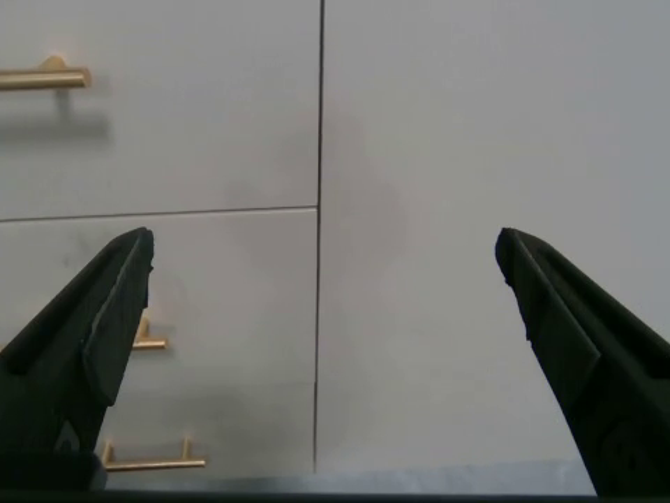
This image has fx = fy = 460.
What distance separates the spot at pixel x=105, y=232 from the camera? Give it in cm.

approximately 34.5cm

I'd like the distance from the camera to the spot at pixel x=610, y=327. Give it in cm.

approximately 9.1cm

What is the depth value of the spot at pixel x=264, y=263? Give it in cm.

approximately 38.5cm

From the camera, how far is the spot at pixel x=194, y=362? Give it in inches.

approximately 18.1in

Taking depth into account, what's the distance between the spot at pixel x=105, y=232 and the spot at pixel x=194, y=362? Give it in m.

approximately 0.176m

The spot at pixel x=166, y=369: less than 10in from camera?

no

